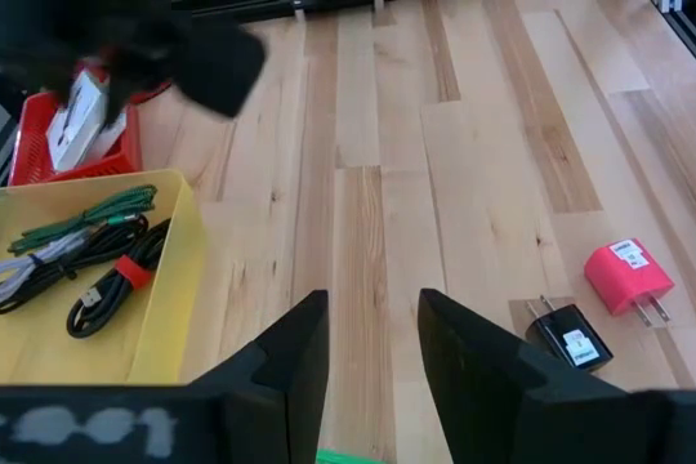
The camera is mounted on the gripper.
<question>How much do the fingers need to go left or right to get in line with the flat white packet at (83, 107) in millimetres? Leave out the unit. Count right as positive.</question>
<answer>-253</answer>
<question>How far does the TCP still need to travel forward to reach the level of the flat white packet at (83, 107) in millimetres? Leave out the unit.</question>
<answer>311</answer>
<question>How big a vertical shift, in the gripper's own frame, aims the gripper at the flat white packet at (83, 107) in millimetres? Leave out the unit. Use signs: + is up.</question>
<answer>36</answer>
